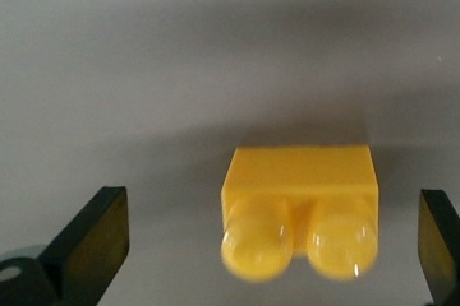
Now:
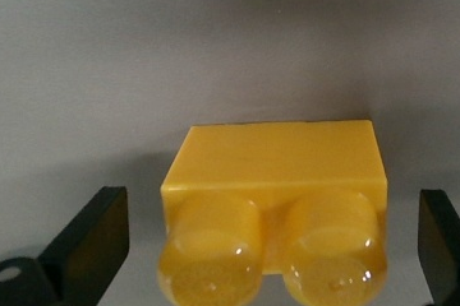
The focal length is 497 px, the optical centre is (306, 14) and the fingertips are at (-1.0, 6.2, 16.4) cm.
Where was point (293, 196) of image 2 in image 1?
[312, 198]
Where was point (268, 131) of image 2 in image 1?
[293, 154]
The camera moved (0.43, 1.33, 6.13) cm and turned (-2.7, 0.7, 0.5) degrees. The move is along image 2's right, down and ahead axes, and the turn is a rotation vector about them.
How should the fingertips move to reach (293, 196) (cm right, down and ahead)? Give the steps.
In image 1: (312, 198)
Lens distortion: small
With the camera's turn undone = (312, 198) rotated by (2.7, -0.7, -0.5) degrees = (307, 172)
Disparity in y = 172 - 196 = -24 px
Pixels from centre = 172 - 14 = 158 px
Depth = (focal length · move down - pixels from centre · move ahead) / disparity = (497 · 1.33 - 158 · 6.13) / (-24) = (661.01 - 968.54) / (-24) = -307.53 / (-24) = 12.8 cm
Right of the camera = (x - centre x) · depth / focal length = (293 - 306) · 12.8 / 497 = -0.3 cm
Down from the camera = (y - centre y) · depth / focal length = (196 - 14) · 12.8 / 497 = 4.7 cm
Offset = (right, down, depth) - fingertips = (-0.3, 4.7, 12.8) - (-1.0, 6.2, 16.4) = (0.7, -1.5, -3.6) cm
Between the fingers? maybe
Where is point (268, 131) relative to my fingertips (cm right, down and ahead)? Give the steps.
In image 1: (293, 154)
Lens distortion: small
With the camera's turn undone = (293, 154) rotated by (2.7, -0.7, -0.5) degrees = (288, 129)
Disparity in x = 288 - 268 = 20 px
Pixels from centre = 288 - 306 = -18 px
Depth = (focal length · move right - pixels from centre · move ahead) / disparity = (497 · 0.43 - (-18) · 6.13) / 20 = (213.71 - (-110.34)) / 20 = 324.05 / 20 = 16.2 cm
Right of the camera = (x - centre x) · depth / focal length = (268 - 306) · 16.2 / 497 = -1.2 cm
Down from the camera = (y - centre y) · depth / focal length = (131 - 14) · 16.2 / 497 = 3.8 cm
Offset = (right, down, depth) - fingertips = (-1.2, 3.8, 16.2) - (-1.0, 6.2, 16.4) = (-0.2, -2.4, -0.2) cm
Between the fingers? no
